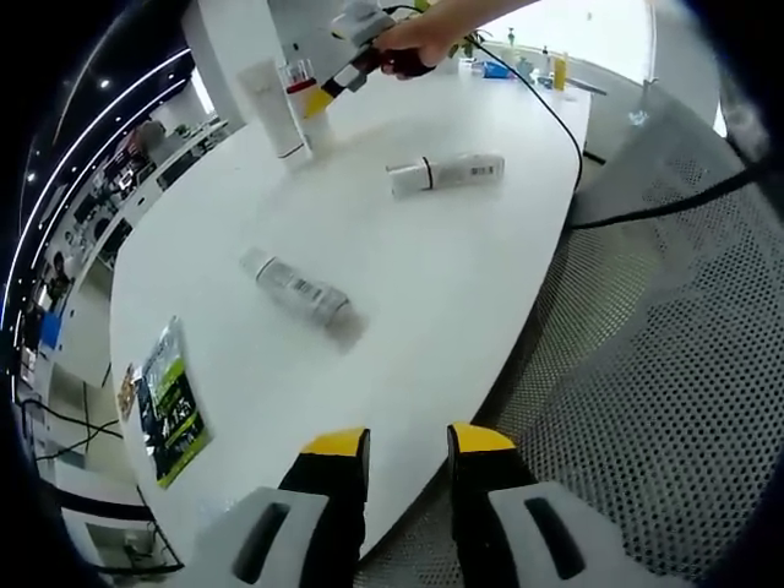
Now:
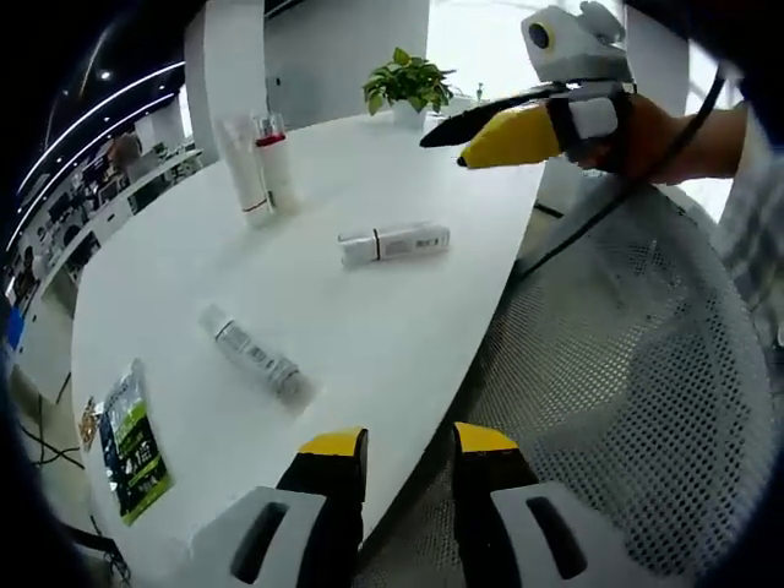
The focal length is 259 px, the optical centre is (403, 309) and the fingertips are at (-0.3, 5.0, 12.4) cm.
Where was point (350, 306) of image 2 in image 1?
[404, 235]
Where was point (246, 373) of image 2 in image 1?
[291, 308]
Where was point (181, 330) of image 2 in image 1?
[220, 276]
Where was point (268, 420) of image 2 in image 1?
[315, 358]
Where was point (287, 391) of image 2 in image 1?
[336, 324]
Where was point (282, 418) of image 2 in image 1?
[330, 354]
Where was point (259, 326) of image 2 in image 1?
[304, 261]
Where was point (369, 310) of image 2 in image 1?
[424, 238]
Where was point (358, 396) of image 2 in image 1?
[414, 328]
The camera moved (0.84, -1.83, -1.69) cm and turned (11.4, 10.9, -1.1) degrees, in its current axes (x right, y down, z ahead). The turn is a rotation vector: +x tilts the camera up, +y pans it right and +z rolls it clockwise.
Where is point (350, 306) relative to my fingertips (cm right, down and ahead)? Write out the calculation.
Match in image 1: (404, 235)
Lens distortion: too large to triangulate
Depth by eye ≈ 23.4 cm
Right of the camera = (x − centre x) × depth ÷ focal length = (350 − 403) × 23.4 ÷ 259 = -4.8 cm
Down from the camera = (y − centre y) × depth ÷ focal length = (306 − 309) × 23.4 ÷ 259 = -0.3 cm
Offset = (right, down, depth) − fingertips = (-4.8, -0.3, 23.4) − (-0.3, 5.0, 12.4) = (-4.5, -5.3, 11.0) cm
If I closed now, would that point be between the fingertips? no
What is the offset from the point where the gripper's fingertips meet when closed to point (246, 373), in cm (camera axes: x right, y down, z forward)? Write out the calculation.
Match in image 1: (291, 308)
Lens distortion: too large to triangulate
Depth by eye ≈ 16.4 cm
Right of the camera ≈ -11.7 cm
Down from the camera ≈ 4.7 cm
Offset = (right, down, depth) − fingertips = (-11.7, 4.7, 16.4) − (-0.3, 5.0, 12.4) = (-11.4, -0.3, 4.0) cm
If I closed now, would that point be between the fingertips? no
